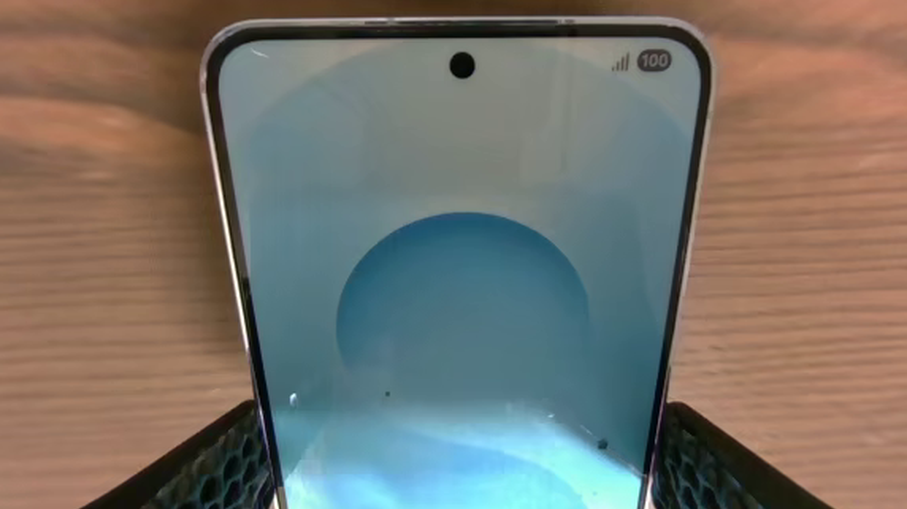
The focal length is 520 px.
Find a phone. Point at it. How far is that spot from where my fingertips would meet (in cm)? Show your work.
Where the fingertips would meet: pixel (452, 435), depth ≈ 9.5 cm
Phone: pixel (459, 156), depth ≈ 7.3 cm
Ahead = object depth - fingertip depth = 7.3 - 9.5 = -2.2 cm
Right of the fingertips ≈ 0.1 cm
Down from the fingertips ≈ -4.7 cm
Straight-line distance = sqrt(ahead^2 + right^2 + down^2) = sqrt((-2.2)^2 + 0.1^2 + (-4.7)^2) = 5.2 cm
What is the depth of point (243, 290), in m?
0.08
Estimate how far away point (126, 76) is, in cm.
10.0
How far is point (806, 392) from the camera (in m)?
0.13
